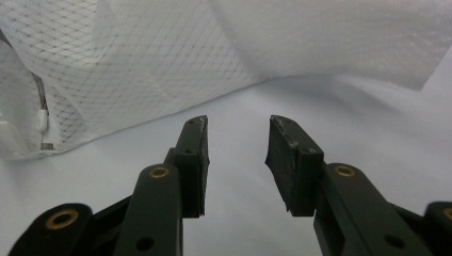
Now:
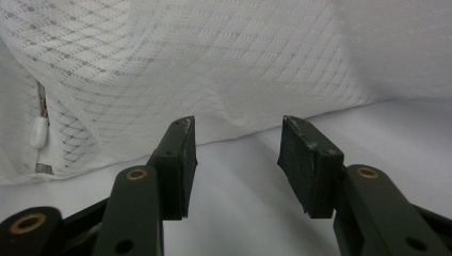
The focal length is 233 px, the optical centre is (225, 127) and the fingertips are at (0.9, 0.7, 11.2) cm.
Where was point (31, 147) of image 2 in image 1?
[36, 131]
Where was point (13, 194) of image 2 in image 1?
[25, 167]
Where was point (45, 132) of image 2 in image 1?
[46, 120]
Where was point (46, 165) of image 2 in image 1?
[48, 144]
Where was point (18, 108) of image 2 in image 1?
[25, 105]
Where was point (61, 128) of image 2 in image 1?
[58, 113]
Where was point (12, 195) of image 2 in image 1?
[24, 168]
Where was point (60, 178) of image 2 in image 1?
[59, 152]
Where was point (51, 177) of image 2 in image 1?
[53, 152]
